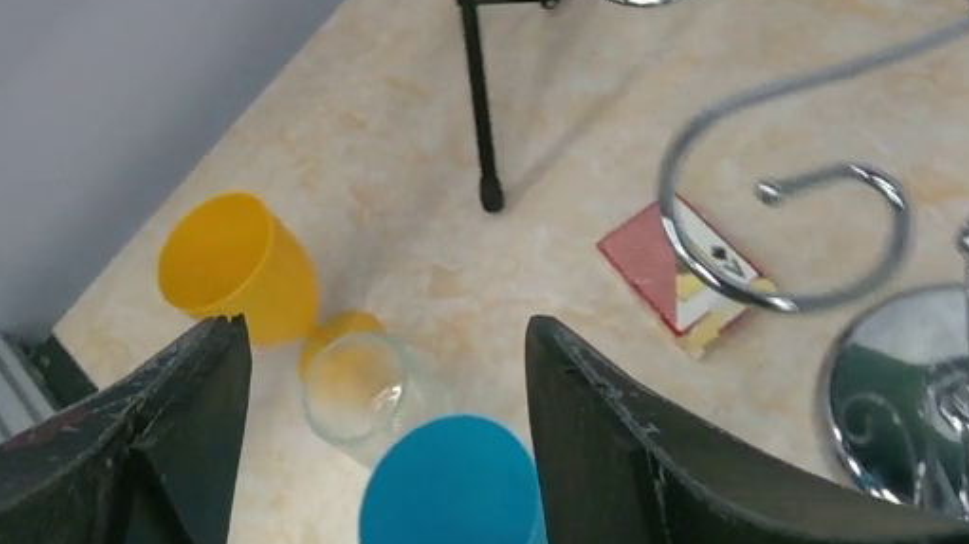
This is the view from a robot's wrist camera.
Q1. How far sideways must you move the gripper to be aligned with the blue cup?
A1. 1.0 inches to the right.

Q2. Distance of the blue cup from the lens?
A2. ~14.5 inches.

